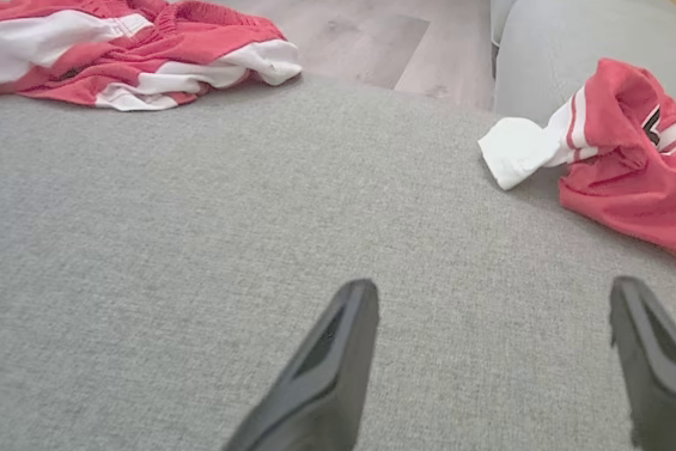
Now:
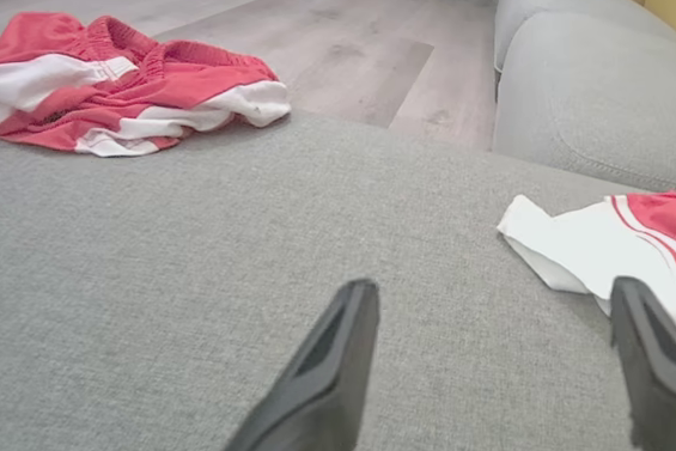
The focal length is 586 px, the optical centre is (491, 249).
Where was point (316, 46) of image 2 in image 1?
[311, 21]
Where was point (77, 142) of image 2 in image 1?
[96, 97]
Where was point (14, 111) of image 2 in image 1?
[33, 67]
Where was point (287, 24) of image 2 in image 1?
[281, 0]
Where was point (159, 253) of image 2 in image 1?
[189, 198]
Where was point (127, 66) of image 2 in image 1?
[142, 23]
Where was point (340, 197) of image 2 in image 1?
[360, 150]
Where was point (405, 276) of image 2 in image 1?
[429, 222]
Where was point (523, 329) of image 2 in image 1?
[548, 270]
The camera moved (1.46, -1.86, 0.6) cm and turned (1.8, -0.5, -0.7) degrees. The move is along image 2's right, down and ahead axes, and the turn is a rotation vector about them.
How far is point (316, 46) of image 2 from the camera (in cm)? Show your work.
Match in image 1: (311, 21)
Lens distortion: small
Corrected for the turn = (311, 21) rotated by (-1.8, 0.5, 0.7) degrees = (321, 40)
Shift in y = 40 - 46 = -6 px, too small to triangulate
Estimated depth ≈ 195.7 cm
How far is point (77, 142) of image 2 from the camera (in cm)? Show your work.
Match in image 1: (96, 97)
Lens distortion: too large to triangulate
Estimated depth ≈ 33.3 cm
